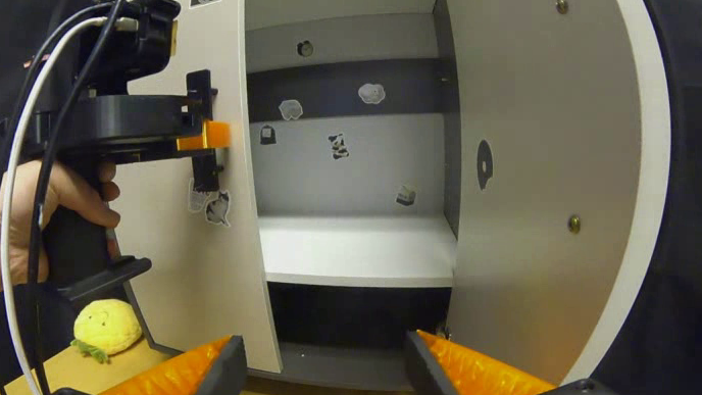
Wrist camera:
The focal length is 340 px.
the yellow plush toy at (107, 327) camera distance = 42.6 cm.
direct distance the point at (567, 239)–the yellow plush toy at (107, 327) = 66.3 cm.
the point at (437, 17) depth estimate = 47.6 cm.
range to the point at (565, 274) = 11.1 cm.
camera depth of the point at (132, 218) = 34.5 cm.
farther target (the point at (483, 97), the point at (118, 357)) = The point at (118, 357).
the point at (565, 274) to the point at (193, 17) straight line = 42.0 cm.
range to the point at (193, 17) = 28.9 cm.
